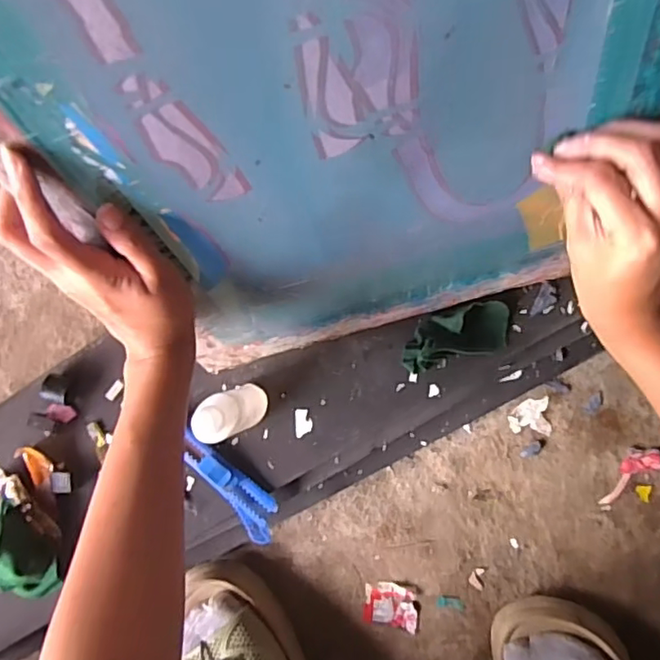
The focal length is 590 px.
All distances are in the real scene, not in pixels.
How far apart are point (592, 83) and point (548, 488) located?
0.343 metres

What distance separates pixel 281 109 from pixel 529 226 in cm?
19.5

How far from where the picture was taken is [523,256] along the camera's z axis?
0.408 metres

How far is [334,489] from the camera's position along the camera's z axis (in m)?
0.513

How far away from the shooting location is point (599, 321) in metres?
0.340

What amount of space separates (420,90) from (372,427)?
10.84 inches

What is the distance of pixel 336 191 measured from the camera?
1.065 ft

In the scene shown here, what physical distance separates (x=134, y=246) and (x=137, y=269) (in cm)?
1.9

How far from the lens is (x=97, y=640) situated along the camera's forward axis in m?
0.272

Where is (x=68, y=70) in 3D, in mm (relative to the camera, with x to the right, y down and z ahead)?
(-105, -104, 235)

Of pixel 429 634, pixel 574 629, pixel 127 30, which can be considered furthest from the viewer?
pixel 429 634

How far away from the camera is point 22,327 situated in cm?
58.1

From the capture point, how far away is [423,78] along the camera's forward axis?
10.62 inches

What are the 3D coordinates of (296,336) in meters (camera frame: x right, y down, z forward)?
(-0.025, 0.005, 0.448)

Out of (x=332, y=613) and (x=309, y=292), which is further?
(x=332, y=613)

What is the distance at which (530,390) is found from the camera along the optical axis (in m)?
0.505

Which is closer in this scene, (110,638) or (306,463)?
(110,638)

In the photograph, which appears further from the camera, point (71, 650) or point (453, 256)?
point (453, 256)

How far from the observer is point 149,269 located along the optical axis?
12.54 inches

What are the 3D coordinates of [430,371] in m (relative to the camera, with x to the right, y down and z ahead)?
(0.079, 0.033, 0.463)

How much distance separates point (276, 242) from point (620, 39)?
203 mm

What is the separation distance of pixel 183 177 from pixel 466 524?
1.277 feet

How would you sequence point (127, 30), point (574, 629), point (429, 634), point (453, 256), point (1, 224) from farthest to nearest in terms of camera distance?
1. point (429, 634)
2. point (574, 629)
3. point (453, 256)
4. point (1, 224)
5. point (127, 30)
